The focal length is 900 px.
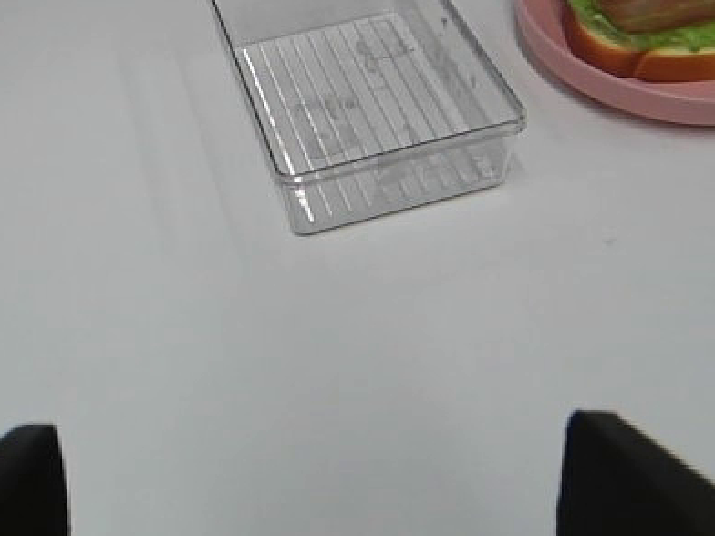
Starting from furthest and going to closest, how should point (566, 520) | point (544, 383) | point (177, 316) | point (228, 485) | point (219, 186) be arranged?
point (219, 186) > point (177, 316) > point (544, 383) > point (228, 485) > point (566, 520)

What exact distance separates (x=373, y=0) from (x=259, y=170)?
0.16 meters

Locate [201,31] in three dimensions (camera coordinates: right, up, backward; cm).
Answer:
(-10.4, 15.8, -59.3)

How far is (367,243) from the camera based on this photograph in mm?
473

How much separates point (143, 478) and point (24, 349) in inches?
3.82

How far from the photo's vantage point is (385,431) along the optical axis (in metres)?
0.40

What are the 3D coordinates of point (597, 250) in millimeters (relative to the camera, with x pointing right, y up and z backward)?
(122, 9, -467)

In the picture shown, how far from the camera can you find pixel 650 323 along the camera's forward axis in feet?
1.44

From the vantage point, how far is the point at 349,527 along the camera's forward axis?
37.4cm

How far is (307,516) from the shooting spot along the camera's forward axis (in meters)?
0.38

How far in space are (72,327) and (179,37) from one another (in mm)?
236

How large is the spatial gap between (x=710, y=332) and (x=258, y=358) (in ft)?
0.69

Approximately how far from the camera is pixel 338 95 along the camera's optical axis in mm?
548

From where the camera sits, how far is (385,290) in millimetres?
453

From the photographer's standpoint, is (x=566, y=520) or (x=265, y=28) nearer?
(x=566, y=520)

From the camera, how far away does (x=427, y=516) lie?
1.237 ft

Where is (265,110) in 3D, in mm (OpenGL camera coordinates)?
(-56, 96, -540)

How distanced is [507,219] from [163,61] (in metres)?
0.25

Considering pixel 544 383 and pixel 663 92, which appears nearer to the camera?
pixel 544 383

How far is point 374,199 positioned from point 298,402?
0.392ft

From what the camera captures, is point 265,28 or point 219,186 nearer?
point 219,186

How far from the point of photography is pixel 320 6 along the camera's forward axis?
1.909 ft

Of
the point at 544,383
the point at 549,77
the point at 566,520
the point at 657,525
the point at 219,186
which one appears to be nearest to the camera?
the point at 657,525
